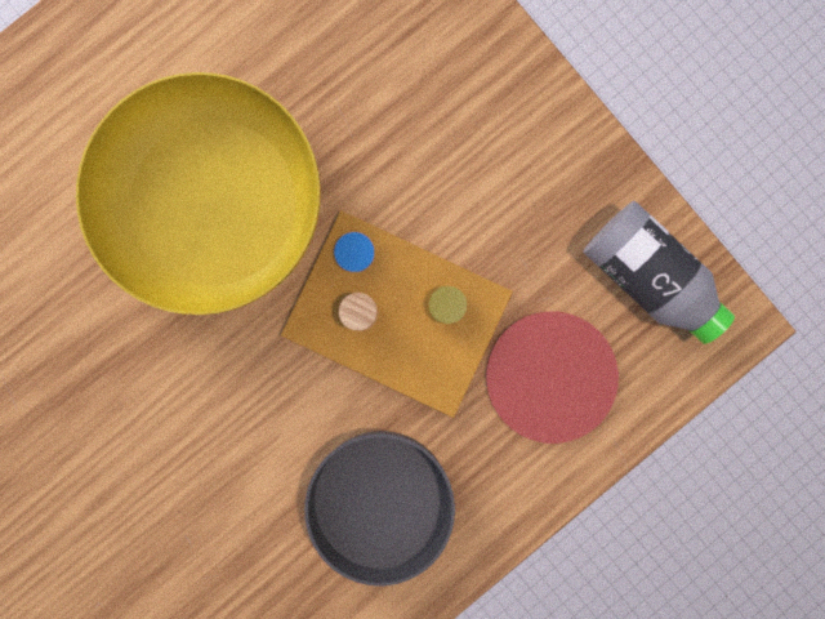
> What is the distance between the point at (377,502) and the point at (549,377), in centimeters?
16
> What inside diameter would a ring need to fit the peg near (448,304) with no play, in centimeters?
3
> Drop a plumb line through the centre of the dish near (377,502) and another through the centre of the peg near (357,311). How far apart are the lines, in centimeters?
14
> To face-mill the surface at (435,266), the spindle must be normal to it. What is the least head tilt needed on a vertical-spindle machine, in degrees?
0
